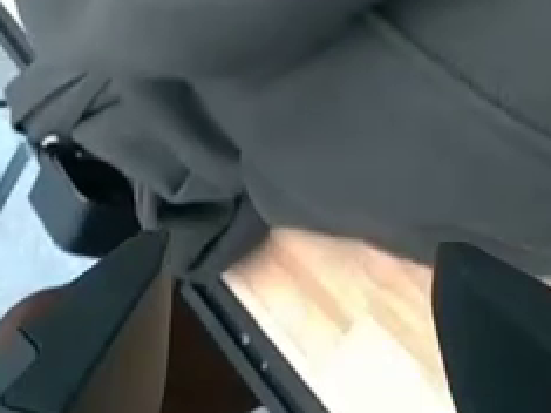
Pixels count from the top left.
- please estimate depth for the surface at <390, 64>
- 0.176 m
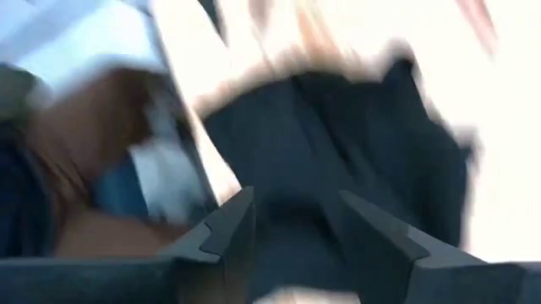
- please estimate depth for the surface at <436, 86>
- 0.296 m
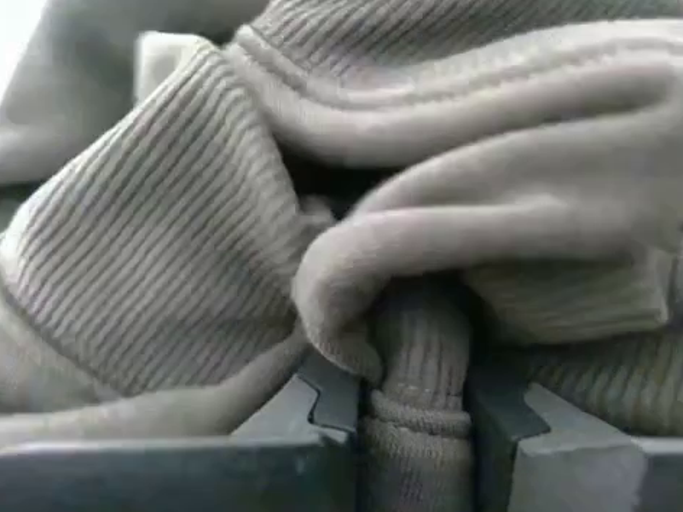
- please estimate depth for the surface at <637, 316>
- 0.071 m
